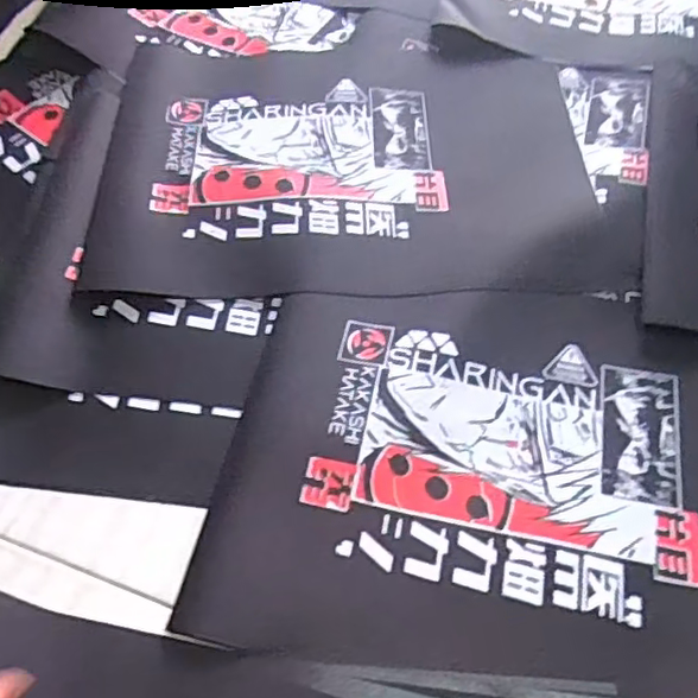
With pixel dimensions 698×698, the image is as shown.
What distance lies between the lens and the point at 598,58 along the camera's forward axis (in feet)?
2.813

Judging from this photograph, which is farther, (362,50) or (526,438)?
(362,50)

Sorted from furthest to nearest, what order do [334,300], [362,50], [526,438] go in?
[362,50] → [334,300] → [526,438]

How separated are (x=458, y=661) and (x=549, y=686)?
62mm

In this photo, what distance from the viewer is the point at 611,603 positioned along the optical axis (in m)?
0.514

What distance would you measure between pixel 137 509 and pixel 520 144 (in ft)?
1.783

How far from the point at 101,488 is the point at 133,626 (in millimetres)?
121

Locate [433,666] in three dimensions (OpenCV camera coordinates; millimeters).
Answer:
(60, 224, 503)

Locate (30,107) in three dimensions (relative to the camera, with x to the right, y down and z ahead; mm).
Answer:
(-366, -278, 820)

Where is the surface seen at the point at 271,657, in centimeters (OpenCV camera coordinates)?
(-5.4, 21.5, 49.7)

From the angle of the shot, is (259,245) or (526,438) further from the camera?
(259,245)

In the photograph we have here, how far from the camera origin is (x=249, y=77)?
0.840m

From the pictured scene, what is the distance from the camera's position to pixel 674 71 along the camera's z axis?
82.1 centimetres

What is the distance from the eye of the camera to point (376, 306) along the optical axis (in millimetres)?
653

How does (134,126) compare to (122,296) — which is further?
(134,126)

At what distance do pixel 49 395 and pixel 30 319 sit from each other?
84mm

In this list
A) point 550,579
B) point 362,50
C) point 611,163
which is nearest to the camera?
point 550,579

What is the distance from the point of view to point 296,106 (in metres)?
0.798

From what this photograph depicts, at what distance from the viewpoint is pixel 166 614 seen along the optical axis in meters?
0.512

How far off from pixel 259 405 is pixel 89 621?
0.206 metres

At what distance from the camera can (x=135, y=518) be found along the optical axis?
564 millimetres

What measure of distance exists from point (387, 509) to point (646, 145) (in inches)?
19.36

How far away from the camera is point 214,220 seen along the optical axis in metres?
0.716
